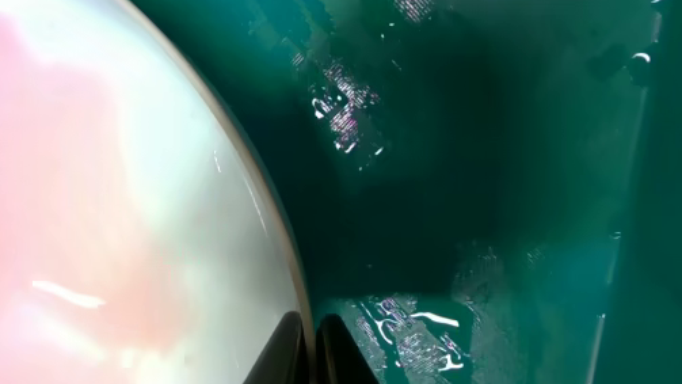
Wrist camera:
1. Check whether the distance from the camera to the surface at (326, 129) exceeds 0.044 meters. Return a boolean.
true
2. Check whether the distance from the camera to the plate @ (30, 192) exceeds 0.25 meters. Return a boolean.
false
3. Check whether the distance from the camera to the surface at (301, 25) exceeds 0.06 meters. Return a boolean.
true
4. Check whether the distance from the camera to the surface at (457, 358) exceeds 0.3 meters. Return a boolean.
false
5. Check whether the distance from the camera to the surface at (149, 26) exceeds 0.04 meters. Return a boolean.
true
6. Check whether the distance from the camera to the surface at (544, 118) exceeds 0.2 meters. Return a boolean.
false
